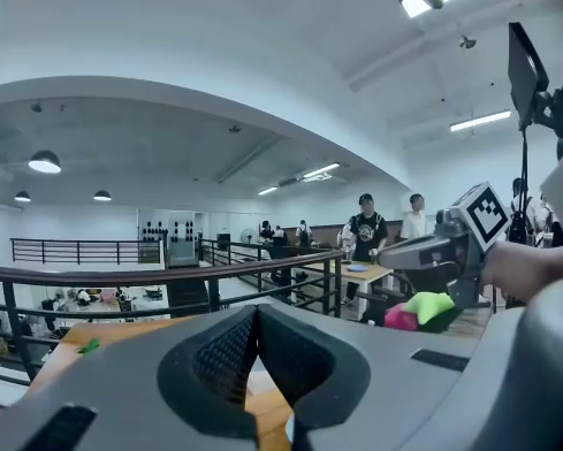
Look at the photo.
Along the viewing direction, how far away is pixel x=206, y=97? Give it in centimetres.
~92.8 centimetres
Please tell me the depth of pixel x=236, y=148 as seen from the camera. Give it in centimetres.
~398.5 centimetres
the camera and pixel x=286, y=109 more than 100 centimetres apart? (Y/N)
Y
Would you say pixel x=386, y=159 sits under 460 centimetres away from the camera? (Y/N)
Y
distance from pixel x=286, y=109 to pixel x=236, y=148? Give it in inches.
~119.3 inches
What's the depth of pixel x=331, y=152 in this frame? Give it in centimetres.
~195.7 centimetres
